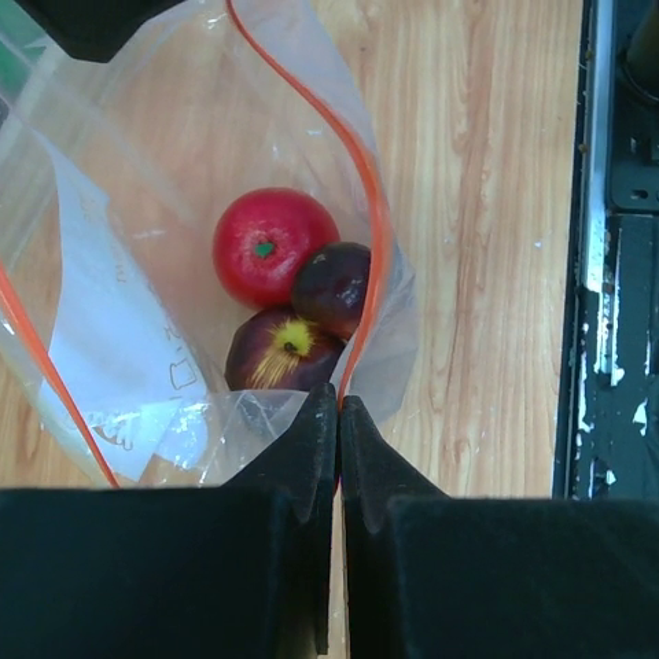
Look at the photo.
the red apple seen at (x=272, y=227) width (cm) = 7.1
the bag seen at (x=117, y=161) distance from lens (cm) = 40.7
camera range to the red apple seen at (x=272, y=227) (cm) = 29.6
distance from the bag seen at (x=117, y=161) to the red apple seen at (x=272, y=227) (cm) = 18.8
